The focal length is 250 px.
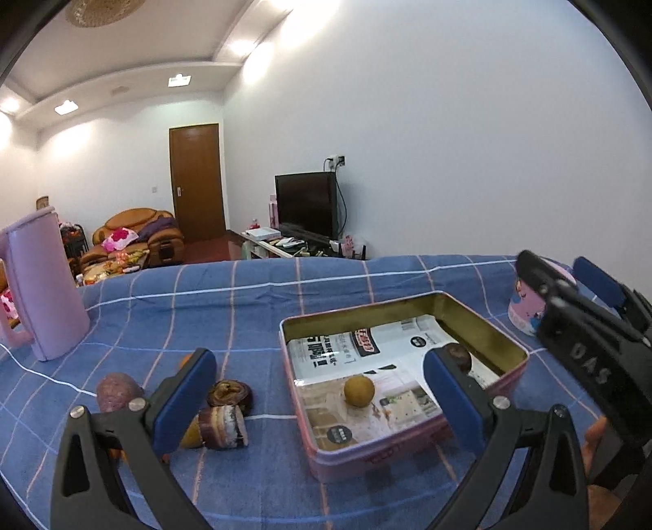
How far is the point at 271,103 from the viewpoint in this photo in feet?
6.847

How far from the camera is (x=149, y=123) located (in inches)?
108.46

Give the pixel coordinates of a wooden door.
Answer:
(197, 183)

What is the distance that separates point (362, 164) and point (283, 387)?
4.814 feet

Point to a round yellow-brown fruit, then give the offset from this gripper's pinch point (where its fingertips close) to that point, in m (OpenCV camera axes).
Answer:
(359, 390), offset (0.032, 0.055, 0.055)

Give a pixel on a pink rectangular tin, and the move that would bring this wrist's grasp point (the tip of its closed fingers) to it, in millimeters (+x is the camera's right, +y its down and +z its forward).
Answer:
[326,456], offset (4, 61, -20)

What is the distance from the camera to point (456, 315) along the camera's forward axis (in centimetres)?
26.0

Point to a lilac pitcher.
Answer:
[41,285]

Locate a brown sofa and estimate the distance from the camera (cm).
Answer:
(132, 217), 283.1 cm

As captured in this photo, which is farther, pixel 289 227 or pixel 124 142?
pixel 124 142

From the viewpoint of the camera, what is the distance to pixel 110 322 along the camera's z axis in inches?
11.46

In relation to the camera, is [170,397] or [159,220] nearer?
[170,397]

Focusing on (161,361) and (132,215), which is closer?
(161,361)

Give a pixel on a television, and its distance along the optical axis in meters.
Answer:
(306, 206), 1.739 meters

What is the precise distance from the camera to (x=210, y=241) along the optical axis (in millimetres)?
3966

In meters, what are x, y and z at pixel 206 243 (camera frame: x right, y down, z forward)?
(-1.879, -0.599, 3.849)

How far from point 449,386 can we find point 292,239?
186.7 centimetres

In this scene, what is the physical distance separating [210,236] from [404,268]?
4268mm

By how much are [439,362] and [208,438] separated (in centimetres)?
15.6

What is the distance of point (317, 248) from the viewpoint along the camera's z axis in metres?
1.626

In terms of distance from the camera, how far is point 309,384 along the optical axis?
0.715ft

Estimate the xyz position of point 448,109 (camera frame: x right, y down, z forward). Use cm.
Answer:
(60.1, -78.9, 84.3)

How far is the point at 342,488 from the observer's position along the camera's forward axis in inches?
4.82
